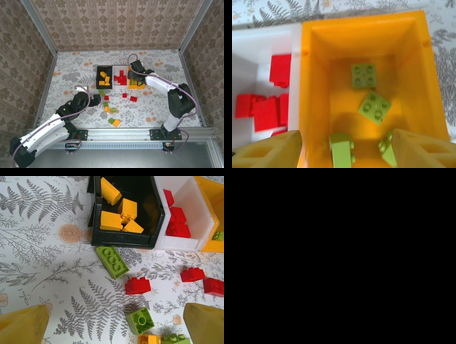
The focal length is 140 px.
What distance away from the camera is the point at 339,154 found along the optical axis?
0.144m

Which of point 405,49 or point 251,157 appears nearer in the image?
point 251,157

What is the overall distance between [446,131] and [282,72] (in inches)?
7.31

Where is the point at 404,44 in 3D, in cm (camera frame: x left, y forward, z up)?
(-6.8, 15.6, 4.6)

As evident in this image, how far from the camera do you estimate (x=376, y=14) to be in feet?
0.712

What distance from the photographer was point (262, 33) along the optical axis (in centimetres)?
14.3

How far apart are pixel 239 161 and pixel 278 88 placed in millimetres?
165

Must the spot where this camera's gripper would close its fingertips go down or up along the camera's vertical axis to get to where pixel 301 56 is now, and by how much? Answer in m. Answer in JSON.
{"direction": "up", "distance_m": 0.062}

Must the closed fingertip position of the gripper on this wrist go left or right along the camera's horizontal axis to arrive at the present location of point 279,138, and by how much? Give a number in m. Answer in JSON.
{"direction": "left", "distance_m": 0.039}

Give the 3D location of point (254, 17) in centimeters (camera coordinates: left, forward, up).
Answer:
(16.6, 24.6, 12.2)

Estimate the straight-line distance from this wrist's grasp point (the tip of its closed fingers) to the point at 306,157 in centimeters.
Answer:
4.6

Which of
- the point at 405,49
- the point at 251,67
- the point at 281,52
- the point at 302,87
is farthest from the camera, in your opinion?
the point at 251,67

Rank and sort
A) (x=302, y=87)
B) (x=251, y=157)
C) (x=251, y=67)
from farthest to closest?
(x=251, y=67)
(x=302, y=87)
(x=251, y=157)

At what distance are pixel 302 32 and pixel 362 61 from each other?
0.312ft

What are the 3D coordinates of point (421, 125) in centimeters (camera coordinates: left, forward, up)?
(-7.2, 12.7, -3.9)

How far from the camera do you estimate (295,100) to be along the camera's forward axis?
0.124m

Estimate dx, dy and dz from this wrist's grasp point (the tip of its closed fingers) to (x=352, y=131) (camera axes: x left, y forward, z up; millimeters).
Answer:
(-9, 90, -29)

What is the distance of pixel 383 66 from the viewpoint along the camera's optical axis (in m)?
0.196

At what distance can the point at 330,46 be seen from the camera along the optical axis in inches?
6.58

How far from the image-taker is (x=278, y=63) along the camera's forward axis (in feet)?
0.600

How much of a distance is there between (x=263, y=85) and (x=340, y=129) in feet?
0.460

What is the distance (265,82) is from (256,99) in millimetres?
40

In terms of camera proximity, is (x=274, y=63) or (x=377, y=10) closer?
(x=274, y=63)

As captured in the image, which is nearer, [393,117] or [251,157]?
[251,157]

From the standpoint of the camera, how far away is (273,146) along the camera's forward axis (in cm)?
7.0

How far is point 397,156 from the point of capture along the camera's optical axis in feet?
0.281

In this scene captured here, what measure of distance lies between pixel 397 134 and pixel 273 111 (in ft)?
0.490
